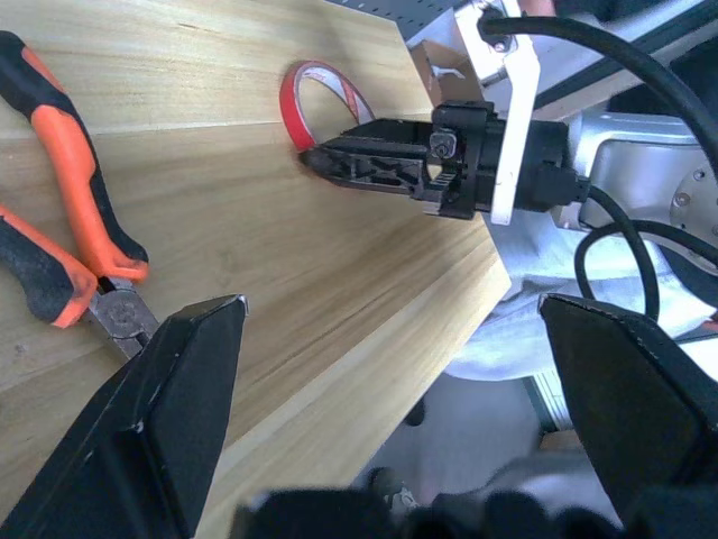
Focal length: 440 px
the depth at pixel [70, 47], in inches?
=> around 7.2 in
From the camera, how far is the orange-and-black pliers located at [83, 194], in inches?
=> around 6.1 in
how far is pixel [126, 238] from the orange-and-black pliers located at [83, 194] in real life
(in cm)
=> around 2.0 cm
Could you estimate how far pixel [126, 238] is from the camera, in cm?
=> around 16.2 cm
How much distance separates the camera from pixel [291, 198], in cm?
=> around 25.0 cm
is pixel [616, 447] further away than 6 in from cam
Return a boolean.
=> false
